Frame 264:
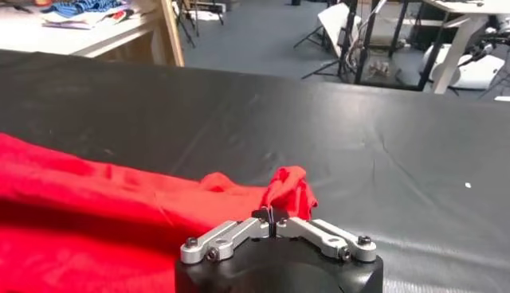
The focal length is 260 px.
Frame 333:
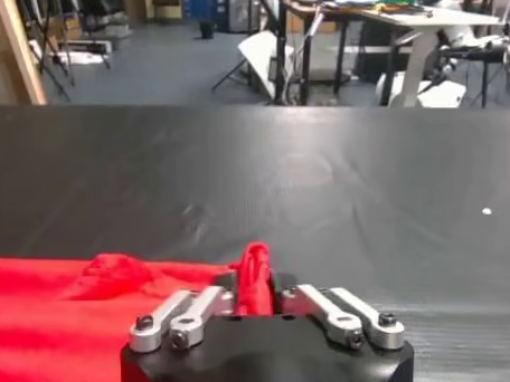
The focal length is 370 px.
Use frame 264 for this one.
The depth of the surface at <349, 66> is 2.217 metres.
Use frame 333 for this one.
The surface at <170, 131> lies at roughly 0.436 metres from the camera.
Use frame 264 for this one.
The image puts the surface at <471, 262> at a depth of 0.238 metres.
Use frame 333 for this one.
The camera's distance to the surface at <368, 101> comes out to 2.951 metres.
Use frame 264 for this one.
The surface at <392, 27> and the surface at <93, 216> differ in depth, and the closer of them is the surface at <93, 216>.
